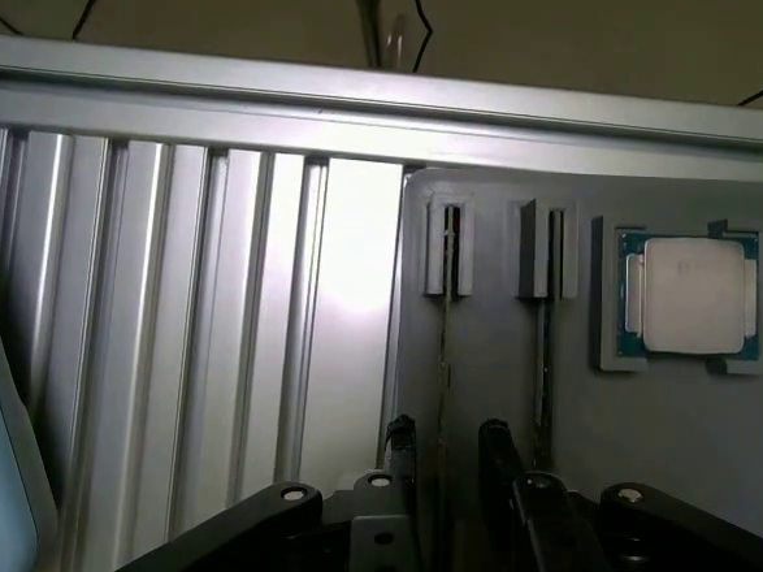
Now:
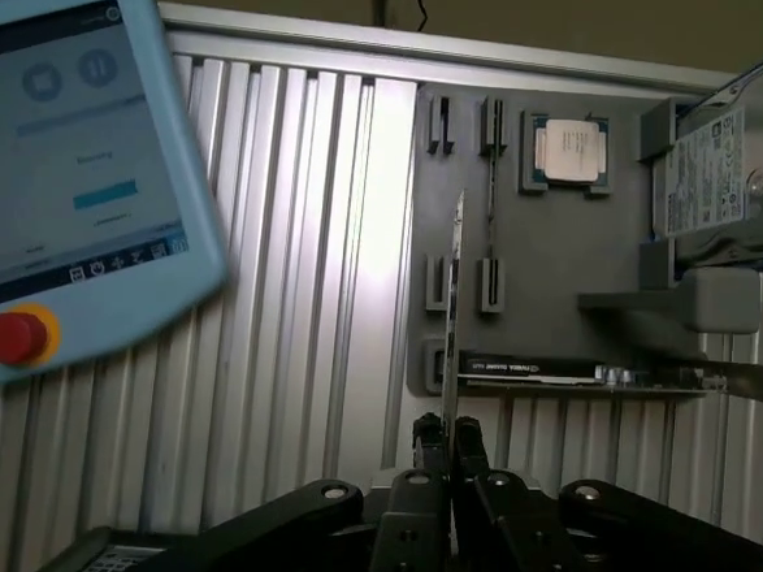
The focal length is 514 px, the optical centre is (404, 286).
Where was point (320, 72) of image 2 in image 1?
[232, 149]
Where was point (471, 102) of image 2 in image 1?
[503, 201]
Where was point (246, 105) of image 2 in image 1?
[105, 207]
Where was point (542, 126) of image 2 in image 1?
[638, 251]
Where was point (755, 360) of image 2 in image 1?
out of view
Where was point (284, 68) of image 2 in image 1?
[169, 143]
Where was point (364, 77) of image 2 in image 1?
[310, 155]
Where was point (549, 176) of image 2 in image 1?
[650, 346]
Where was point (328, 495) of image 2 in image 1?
on the gripper
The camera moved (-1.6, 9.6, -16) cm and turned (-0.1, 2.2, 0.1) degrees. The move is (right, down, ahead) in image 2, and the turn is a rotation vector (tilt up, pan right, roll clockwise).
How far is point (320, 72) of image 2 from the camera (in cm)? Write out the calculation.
Match in image 1: (232, 149)
Lens distortion: small
Corrected for the turn = (232, 149) rotated by (0.1, -2.2, -0.1) degrees = (209, 146)
Disparity in x = 209 - 320 = -111 px
Pixels from centre = 209 - 404 = -195 px
Depth = (focal length * move right - pixels from centre * move ahead) / disparity = (514 * (-1.6) - (-195) * (-16)) / (-111) = (-822.4 - 3120) / (-111) = -3942.4 / (-111) = 35.5 cm
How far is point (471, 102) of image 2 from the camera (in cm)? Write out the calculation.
Match in image 1: (503, 201)
Lens distortion: small
Corrected for the turn = (503, 201) rotated by (0.1, -2.2, -0.1) degrees = (483, 200)
Disparity in y = 200 - 102 = 98 px
Pixels from centre = 200 - 286 = -86 px
Depth = (focal length * move down - pixels from centre * move ahead) / disparity = (514 * 9.6 - (-86) * (-16)) / 98 = (4934.4 - 1376) / 98 = 3558.4 / 98 = 36.3 cm
